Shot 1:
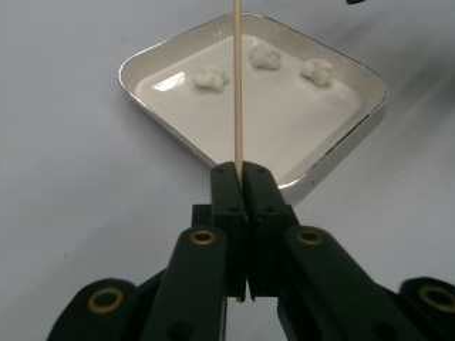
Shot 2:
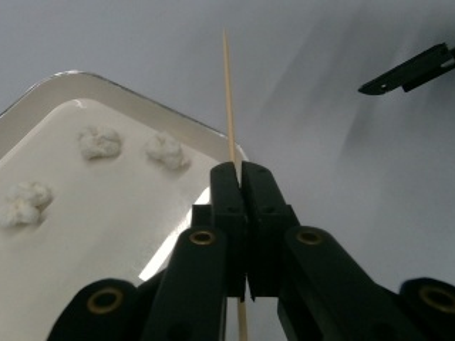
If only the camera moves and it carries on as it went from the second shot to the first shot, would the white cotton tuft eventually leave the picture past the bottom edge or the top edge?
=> the top edge
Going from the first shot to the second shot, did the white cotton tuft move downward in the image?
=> yes
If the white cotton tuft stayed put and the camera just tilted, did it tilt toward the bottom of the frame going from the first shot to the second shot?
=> no
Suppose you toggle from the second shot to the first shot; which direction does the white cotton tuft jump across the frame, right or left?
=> right
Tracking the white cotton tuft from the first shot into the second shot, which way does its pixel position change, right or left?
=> left
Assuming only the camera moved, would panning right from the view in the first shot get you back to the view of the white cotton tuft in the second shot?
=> yes
